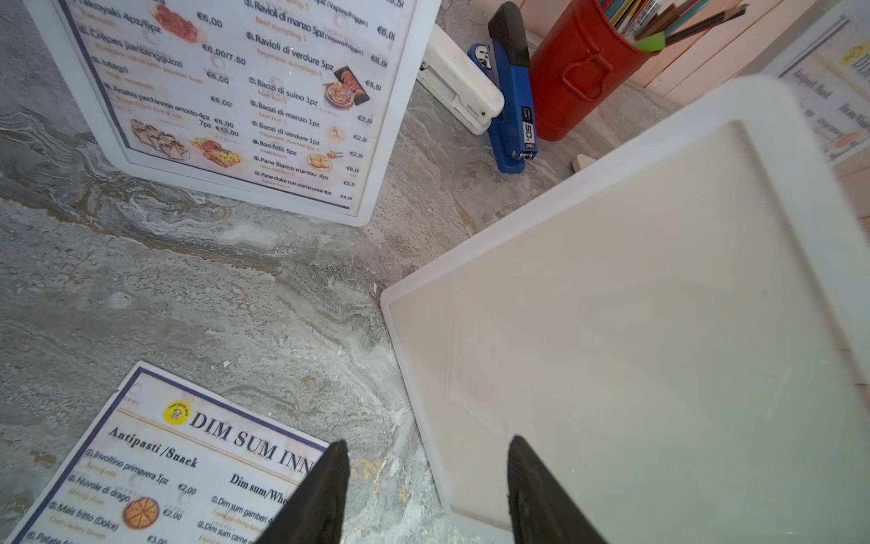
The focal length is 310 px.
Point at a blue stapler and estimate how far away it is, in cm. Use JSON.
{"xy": [503, 59], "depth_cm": 30.7}
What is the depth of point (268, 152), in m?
0.192
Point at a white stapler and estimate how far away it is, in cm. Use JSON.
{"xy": [451, 78], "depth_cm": 29.2}
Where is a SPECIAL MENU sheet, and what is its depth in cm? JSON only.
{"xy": [246, 89], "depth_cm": 16.1}
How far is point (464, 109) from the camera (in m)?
0.309
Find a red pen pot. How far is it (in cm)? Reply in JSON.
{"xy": [584, 61], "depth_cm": 28.0}
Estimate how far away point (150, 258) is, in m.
0.195
